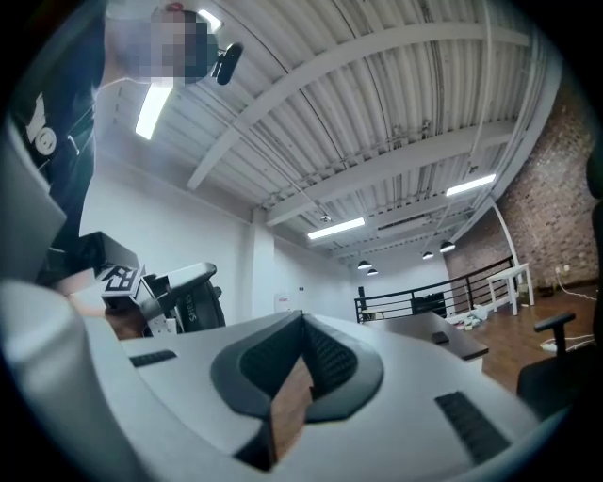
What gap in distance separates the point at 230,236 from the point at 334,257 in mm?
4285

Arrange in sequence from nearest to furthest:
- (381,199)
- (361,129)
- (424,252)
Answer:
(361,129) → (381,199) → (424,252)

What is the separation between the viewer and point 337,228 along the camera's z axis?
265.9 centimetres

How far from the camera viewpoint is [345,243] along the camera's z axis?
16.486 ft

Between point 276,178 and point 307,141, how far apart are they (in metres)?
0.80

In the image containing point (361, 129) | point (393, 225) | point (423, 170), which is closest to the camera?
point (361, 129)

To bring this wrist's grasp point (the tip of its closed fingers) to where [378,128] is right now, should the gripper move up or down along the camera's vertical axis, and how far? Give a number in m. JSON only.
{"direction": "up", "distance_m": 1.457}

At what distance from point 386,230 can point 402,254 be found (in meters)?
2.48

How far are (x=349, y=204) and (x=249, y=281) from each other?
2487 millimetres

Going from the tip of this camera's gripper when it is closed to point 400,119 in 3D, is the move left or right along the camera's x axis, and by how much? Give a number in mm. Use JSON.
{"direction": "right", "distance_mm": 1244}

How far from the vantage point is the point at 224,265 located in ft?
6.91

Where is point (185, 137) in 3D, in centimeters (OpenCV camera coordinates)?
(-151.7, -129.4, 129.1)

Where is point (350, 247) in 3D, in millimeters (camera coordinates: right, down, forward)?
(1787, 351, 5192)

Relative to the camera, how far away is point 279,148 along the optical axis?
168.8 cm

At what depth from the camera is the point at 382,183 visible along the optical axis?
236.2 cm

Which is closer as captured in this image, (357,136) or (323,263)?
(357,136)

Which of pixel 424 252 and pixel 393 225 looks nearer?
pixel 393 225

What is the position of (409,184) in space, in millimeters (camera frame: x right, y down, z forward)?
(2159, -1071, 2384)

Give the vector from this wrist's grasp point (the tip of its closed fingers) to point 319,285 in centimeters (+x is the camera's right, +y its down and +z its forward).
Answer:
(55.3, 146.1, 422.7)

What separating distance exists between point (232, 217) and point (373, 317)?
3.46 metres

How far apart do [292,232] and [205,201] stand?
2.28m

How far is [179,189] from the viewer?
65.24 inches

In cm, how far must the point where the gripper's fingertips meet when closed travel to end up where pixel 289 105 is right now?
182.6

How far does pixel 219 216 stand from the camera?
88.49 inches

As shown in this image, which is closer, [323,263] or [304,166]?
[304,166]

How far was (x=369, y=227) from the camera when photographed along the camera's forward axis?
3.43 meters

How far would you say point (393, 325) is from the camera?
3.624 feet
